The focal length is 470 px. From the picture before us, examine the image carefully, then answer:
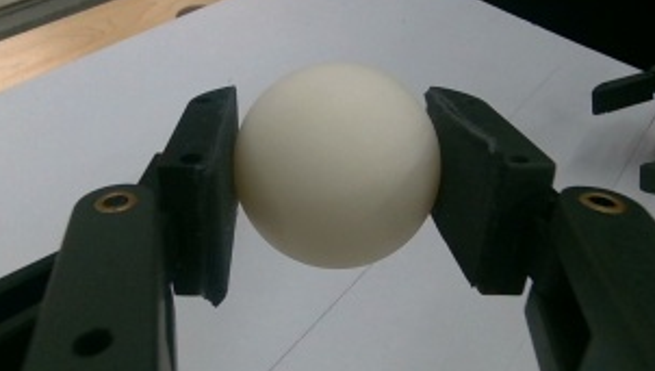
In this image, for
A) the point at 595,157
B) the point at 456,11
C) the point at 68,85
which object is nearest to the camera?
the point at 68,85

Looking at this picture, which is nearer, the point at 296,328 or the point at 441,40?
the point at 296,328

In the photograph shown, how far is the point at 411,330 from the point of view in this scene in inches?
10.67

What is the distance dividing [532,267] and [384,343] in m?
0.191

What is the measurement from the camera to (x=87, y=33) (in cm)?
44.9

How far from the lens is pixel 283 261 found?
0.942 ft

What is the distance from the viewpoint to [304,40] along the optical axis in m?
0.450

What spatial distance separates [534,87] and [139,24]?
0.394 meters

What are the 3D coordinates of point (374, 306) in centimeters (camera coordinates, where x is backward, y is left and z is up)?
(-27.7, -2.6, -7.0)

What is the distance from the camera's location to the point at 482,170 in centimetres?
8.7

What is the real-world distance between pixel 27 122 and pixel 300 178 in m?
0.327

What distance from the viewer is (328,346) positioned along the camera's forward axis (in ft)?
0.846

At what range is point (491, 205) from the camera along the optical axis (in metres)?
0.084

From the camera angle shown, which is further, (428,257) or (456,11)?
(456,11)

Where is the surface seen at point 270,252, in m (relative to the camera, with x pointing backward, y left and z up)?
(-0.291, 0.036, -0.041)

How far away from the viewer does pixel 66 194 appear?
297 millimetres

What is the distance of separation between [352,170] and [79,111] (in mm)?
324

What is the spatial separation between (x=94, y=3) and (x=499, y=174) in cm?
193.5

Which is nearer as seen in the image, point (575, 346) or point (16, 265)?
point (575, 346)

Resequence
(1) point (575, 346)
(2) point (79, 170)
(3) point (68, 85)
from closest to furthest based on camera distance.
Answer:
(1) point (575, 346)
(2) point (79, 170)
(3) point (68, 85)

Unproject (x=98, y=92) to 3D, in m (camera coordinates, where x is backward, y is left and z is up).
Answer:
(-0.365, 0.184, 0.075)

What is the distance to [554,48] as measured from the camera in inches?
19.52

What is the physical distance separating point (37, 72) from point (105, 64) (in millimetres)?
71
